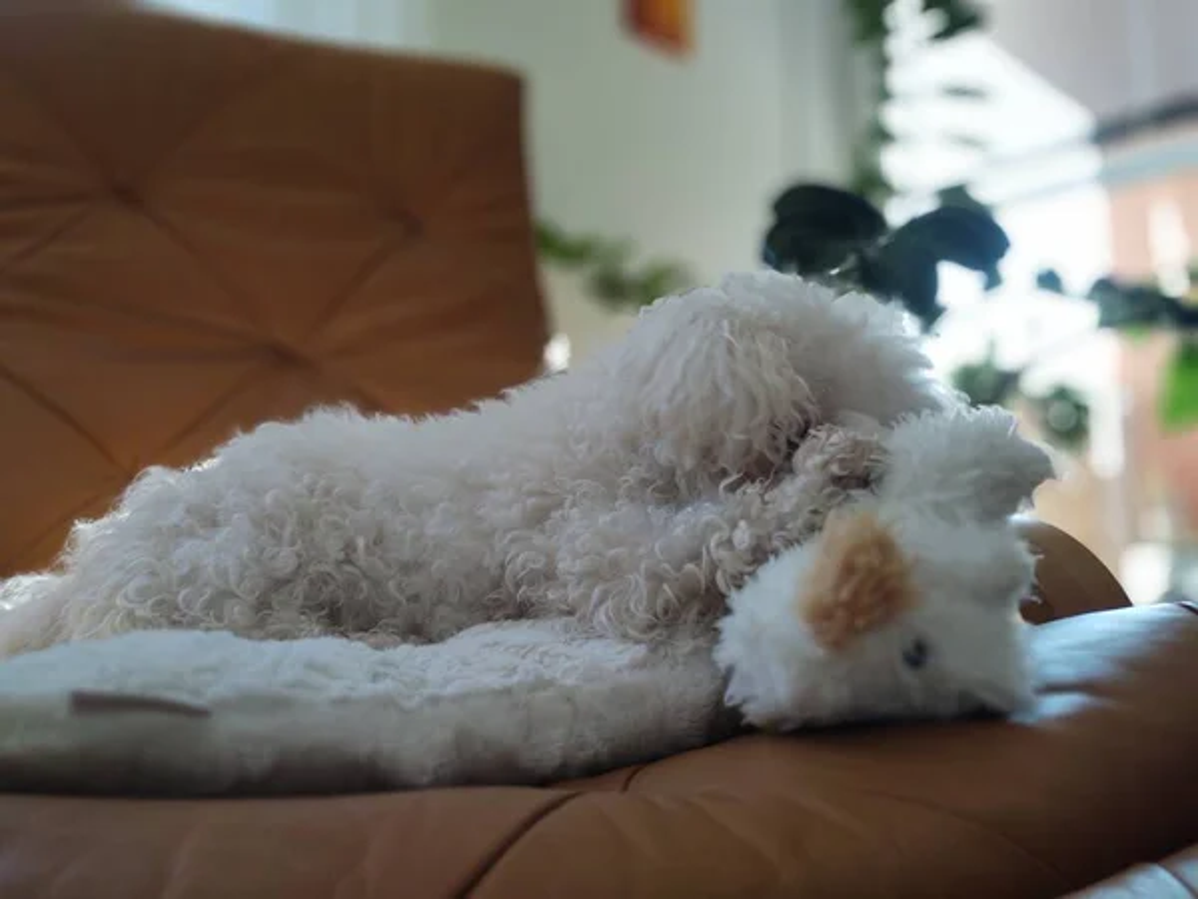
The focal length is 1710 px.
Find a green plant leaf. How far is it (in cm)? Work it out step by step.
Pixel: (829, 212)
Edge pixels: (775, 200), (885, 224)
Apparent span = √((885 − 775)² + (224 − 200)²) = 113 px
Actual span ≈ 9.8 cm
Distance = focal length × actual span / apparent span = 1710 × 9.8 / 113 = 148.3 cm
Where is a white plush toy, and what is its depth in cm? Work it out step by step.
Pixel: (899, 590)
Edge pixels: (759, 726), (1039, 450)
Apparent span = √((1039 − 759)² + (726 − 450)²) = 393 px
Actual span ≈ 20.2 cm
Distance = focal length × actual span / apparent span = 1710 × 20.2 / 393 = 87.9 cm
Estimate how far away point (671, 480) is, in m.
1.044
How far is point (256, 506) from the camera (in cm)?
108.4
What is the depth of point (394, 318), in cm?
168.3
